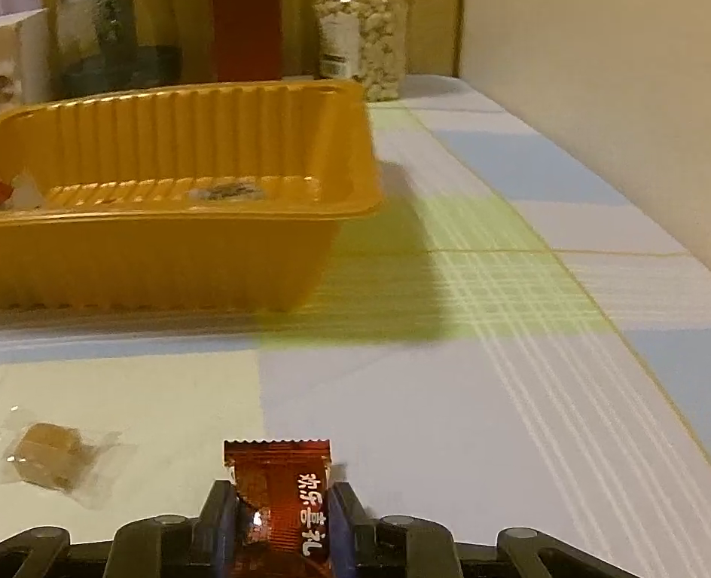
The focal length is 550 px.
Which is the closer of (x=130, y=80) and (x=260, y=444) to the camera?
(x=260, y=444)

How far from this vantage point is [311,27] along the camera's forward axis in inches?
25.17

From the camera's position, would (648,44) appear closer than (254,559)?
No

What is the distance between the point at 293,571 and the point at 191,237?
0.451 ft

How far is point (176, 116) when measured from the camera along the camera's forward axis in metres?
0.378

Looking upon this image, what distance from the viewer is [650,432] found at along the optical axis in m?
0.209

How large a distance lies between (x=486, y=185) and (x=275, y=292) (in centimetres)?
21.9

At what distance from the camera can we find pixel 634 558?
0.159 meters

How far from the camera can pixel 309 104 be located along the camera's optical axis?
377 mm

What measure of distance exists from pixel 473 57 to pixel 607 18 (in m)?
0.280

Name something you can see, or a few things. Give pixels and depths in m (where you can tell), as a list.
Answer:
- dark glass jar (117,32)
- orange ribbed tray (132,273): 0.236 m
- red-brown candy (283,521): 0.135 m
- open red carton (245,21): 0.497 m
- clear wrapper (52,454)

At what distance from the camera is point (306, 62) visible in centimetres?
66.3

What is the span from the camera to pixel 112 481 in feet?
0.574

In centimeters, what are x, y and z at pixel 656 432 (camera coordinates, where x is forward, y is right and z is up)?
(20.9, 12.9, -5.5)

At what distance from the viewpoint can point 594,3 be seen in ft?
1.367

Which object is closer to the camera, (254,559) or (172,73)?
(254,559)

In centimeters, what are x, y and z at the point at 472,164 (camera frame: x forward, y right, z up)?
(43.9, 9.5, 10.0)

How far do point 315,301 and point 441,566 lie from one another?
200 mm
